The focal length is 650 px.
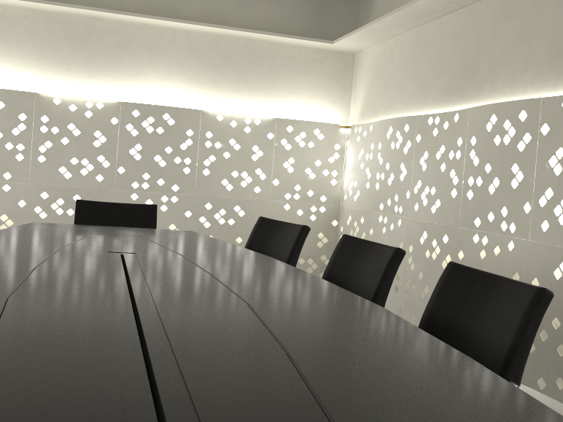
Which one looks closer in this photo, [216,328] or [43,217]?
[216,328]

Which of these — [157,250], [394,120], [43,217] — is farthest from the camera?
[43,217]

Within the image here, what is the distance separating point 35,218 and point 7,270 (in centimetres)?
312

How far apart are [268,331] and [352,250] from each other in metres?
1.17

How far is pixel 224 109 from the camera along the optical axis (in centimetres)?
508

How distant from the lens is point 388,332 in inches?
52.9

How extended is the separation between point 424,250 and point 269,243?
1270 mm

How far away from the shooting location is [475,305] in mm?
1689

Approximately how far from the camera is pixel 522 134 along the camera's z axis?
3.04 meters

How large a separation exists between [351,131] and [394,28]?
3.34ft

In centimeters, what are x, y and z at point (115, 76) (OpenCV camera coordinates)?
(-125, -101, 483)

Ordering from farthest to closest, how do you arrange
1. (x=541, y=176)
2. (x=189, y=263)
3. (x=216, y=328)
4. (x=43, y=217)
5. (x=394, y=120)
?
(x=43, y=217) > (x=394, y=120) > (x=541, y=176) > (x=189, y=263) > (x=216, y=328)

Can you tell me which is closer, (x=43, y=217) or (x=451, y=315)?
(x=451, y=315)

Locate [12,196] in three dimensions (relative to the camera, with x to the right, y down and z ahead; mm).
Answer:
(-1913, -104, 4580)

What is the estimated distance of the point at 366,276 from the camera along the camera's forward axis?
2.24 meters

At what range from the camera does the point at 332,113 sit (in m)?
5.32

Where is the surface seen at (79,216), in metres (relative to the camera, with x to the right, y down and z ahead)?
(-1.02, 0.03, 3.26)

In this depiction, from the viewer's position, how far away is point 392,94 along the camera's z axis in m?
4.60

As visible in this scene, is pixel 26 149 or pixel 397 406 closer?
pixel 397 406

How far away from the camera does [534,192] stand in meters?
2.94

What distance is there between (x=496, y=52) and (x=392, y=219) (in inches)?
53.9

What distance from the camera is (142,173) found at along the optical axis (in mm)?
4815

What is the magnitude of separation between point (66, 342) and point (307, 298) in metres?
0.71
